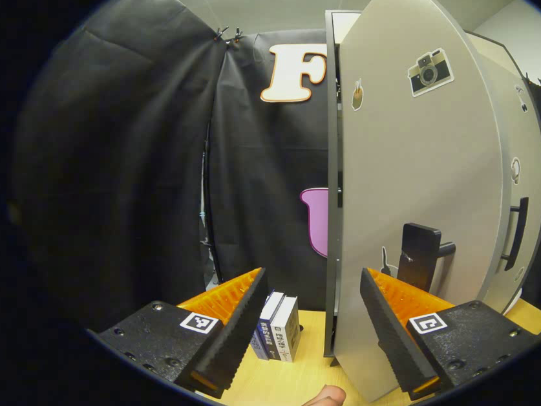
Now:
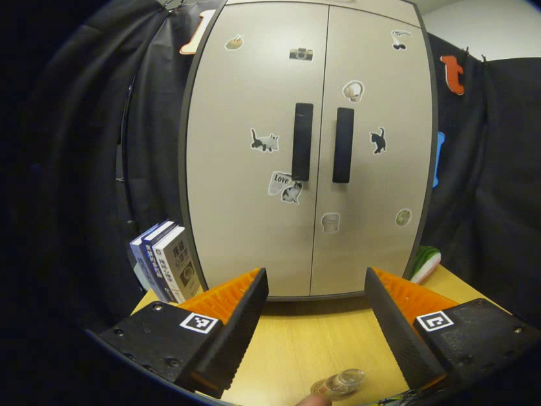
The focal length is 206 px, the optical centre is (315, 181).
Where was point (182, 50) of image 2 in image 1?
[264, 96]
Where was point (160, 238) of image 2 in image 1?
[275, 314]
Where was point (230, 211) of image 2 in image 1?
hidden
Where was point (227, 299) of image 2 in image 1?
on the gripper
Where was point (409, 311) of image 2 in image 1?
on the gripper
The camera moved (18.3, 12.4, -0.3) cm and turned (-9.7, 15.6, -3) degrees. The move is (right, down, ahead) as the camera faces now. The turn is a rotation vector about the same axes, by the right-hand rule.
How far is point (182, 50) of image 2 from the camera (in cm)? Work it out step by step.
Same point in image 1: (264, 96)
Lens distortion: too large to triangulate
Estimated depth ≈ 50.8 cm
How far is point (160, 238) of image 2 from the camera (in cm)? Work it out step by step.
Same point in image 1: (275, 314)
Lens distortion: too large to triangulate
Estimated depth ≈ 41.7 cm
